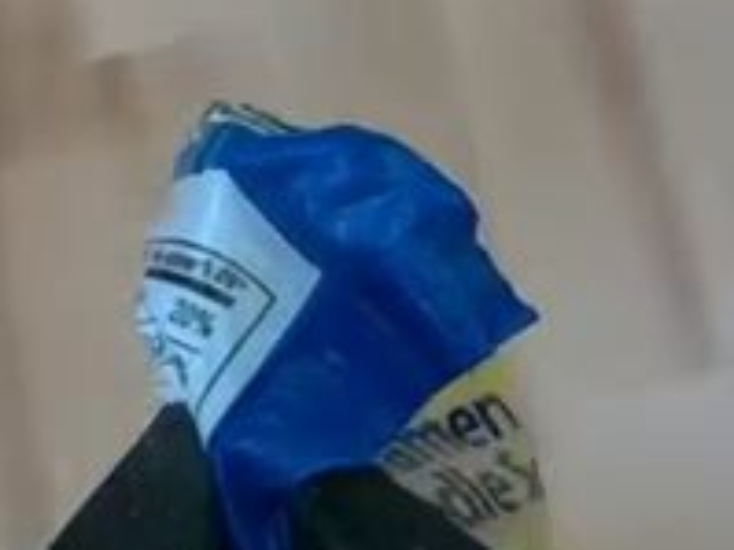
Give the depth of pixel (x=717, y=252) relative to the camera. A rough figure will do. Roughly 28 centimeters.
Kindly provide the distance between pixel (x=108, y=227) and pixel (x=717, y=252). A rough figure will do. About 14 centimeters, straight-line.
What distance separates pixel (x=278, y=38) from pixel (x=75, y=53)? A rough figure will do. Estimated: 5 centimeters.
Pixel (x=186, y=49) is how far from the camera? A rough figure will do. It's 31 centimeters away.
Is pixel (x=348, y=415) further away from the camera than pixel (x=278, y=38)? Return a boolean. False
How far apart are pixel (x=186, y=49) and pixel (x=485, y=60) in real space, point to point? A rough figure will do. roughly 7 centimeters
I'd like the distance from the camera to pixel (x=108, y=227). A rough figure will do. Estimated at 30 centimeters.
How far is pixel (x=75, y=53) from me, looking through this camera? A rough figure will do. The camera is 31 centimeters from pixel (x=75, y=53).
